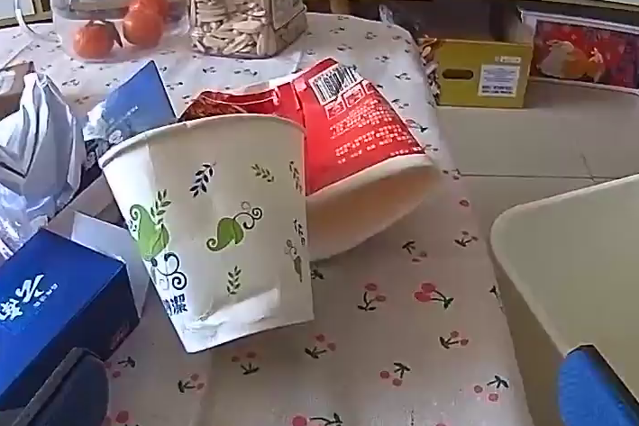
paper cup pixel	(220, 235)
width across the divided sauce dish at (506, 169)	Can't see any divided sauce dish.
